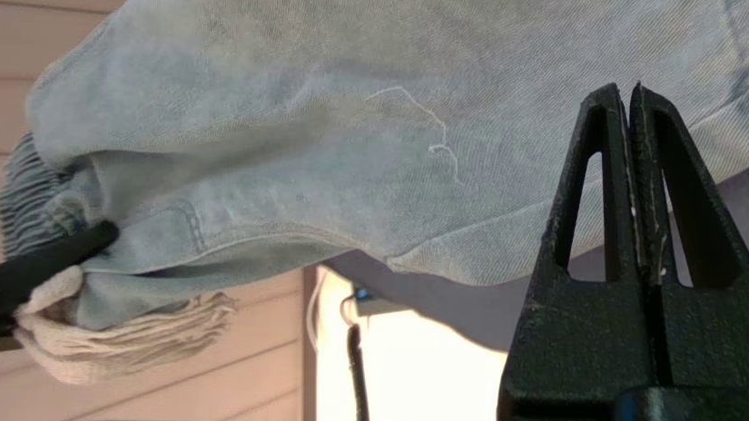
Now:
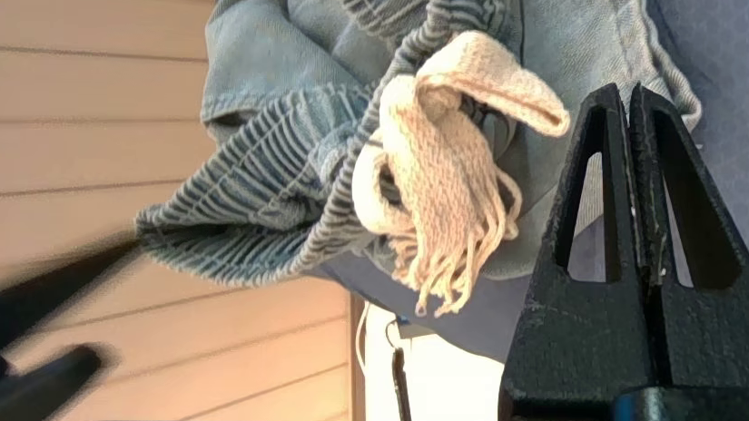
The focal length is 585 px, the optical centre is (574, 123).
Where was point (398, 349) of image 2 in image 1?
[354, 326]
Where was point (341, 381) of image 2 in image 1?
[291, 358]
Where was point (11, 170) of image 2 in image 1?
out of view
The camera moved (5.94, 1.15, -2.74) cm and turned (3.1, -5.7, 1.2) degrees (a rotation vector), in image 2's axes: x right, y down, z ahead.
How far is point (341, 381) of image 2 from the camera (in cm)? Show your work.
Match in image 1: (291, 358)
Lens distortion: small
With the camera's turn undone = (291, 358) rotated by (-3.1, 5.7, -1.2) degrees = (359, 390)
Disparity in x = 359 - 341 = 18 px
Pixels from centre = 359 - 574 = -215 px
Depth = (focal length * move right - pixels from centre * move ahead) / disparity = (585 * 5.94 - (-215) * (-2.74)) / 18 = (3474.9 - 589.1) / 18 = 2885.8 / 18 = 160.3 cm
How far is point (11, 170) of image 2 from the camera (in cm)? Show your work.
Match in image 1: out of view, so can't triangulate
Estimated depth: about 94.8 cm
